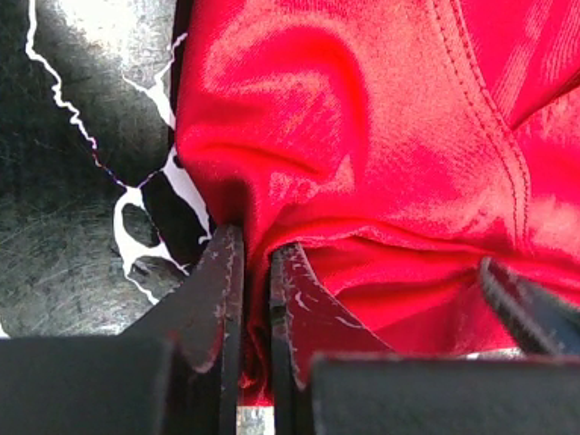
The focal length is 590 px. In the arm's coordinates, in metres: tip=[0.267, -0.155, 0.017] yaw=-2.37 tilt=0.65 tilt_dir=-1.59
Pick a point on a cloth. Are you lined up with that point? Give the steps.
Cloth: at (471, 20)
Going straight down, the gripper lands at: (262, 242)
Error right in the image: about 0.068 m
Error up in the image: about 0.050 m
Image right, in the arm's axes = (cos(yaw), sin(yaw)) = (cos(-2.37), sin(-2.37)) = (-0.717, -0.697)
Image up, in the arm's axes = (-sin(yaw), cos(yaw)) = (0.697, -0.717)
Move = error right * image right + error up * image up = 0.068 * (-0.717, -0.697) + 0.050 * (0.697, -0.717) = (-0.014, -0.083) m
Target = tip + move = (0.267, -0.155) + (-0.014, -0.083) = (0.253, -0.238) m
Length of the move = sqrt((-0.014)^2 + (-0.083)^2) = 0.084 m
Lined up (within 0.02 m)? 0.084 >= 0.02, so no
